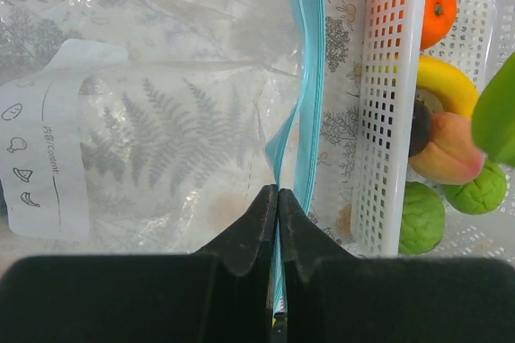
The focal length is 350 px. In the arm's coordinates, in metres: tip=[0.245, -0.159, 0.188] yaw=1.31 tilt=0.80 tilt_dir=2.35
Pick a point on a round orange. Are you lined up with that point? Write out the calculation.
Round orange: at (440, 13)
Spot straight below the gripper: (184, 135)
Error right in the picture ≈ 0.211 m
Error up in the picture ≈ 0.105 m
Picture right, in the arm's axes = (cos(yaw), sin(yaw)) = (cos(1.31), sin(1.31)) = (0.258, 0.966)
Picture up, in the arm's axes = (-sin(yaw), cos(yaw)) = (-0.966, 0.258)
Move = error right × picture right + error up × picture up = 0.211 × (0.258, 0.966) + 0.105 × (-0.966, 0.258) = (-0.047, 0.231) m
Target = tip + move = (0.245, -0.159) + (-0.047, 0.231) = (0.198, 0.072) m
Length of the move = √((-0.047)² + 0.231²) = 0.236 m
Lined up (within 0.02 m)? 0.236 ≥ 0.02, so no
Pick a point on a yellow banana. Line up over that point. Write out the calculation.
Yellow banana: at (440, 77)
Spot straight below the gripper: (184, 135)
Error right in the picture ≈ 0.240 m
Error up in the picture ≈ 0.051 m
Picture right, in the arm's axes = (cos(yaw), sin(yaw)) = (cos(1.31), sin(1.31)) = (0.258, 0.966)
Picture up, in the arm's axes = (-sin(yaw), cos(yaw)) = (-0.966, 0.258)
Move = error right × picture right + error up × picture up = 0.240 × (0.258, 0.966) + 0.051 × (-0.966, 0.258) = (0.013, 0.245) m
Target = tip + move = (0.245, -0.159) + (0.013, 0.245) = (0.258, 0.086) m
Length of the move = √(0.013² + 0.245²) = 0.245 m
Lined up to begin with (within 0.02 m)? 0.245 ≥ 0.02, so no
